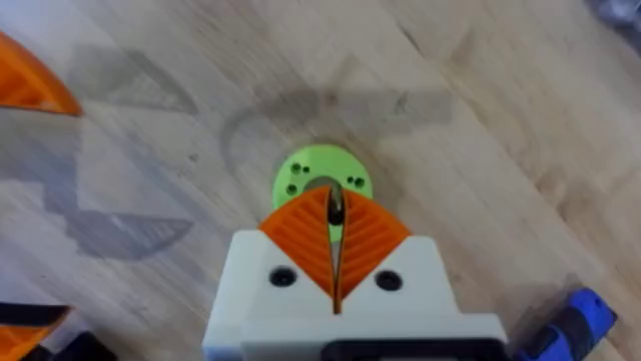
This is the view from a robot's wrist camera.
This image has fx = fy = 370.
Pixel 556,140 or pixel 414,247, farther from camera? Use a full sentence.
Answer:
Of pixel 556,140 and pixel 414,247, the more distant from the viewpoint is pixel 556,140.
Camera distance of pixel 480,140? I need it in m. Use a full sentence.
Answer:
The camera sees pixel 480,140 at a depth of 0.340 meters.
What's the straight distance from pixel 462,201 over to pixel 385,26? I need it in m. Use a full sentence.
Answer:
The direct distance between pixel 462,201 and pixel 385,26 works out to 0.177 meters.
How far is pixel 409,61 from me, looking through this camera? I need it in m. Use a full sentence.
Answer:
Pixel 409,61 appears at a camera distance of 0.318 meters.
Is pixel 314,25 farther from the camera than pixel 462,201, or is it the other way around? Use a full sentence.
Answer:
Of pixel 314,25 and pixel 462,201, the one sitting further away is pixel 462,201.
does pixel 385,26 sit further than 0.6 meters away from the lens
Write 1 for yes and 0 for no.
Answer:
0
